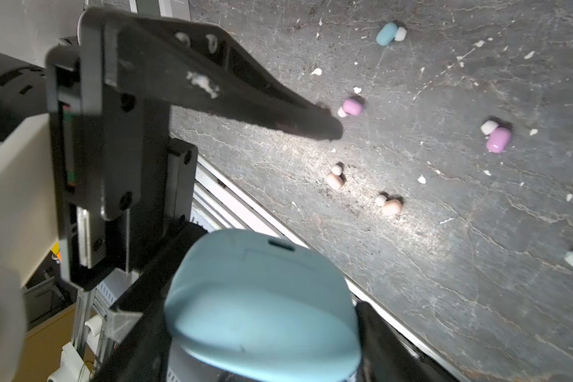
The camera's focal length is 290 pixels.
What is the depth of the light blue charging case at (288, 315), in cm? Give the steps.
Actual size ≈ 5.4 cm
Endpoints: (173, 278), (359, 339)
Apparent size = √((359 - 173)² + (339 - 278)²) = 196 px
Distance = focal length × actual size / apparent size = 290 × 5.4 / 196 = 8.0 cm
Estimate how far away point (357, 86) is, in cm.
32.5
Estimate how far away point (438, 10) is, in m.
0.274
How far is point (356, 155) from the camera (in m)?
0.339
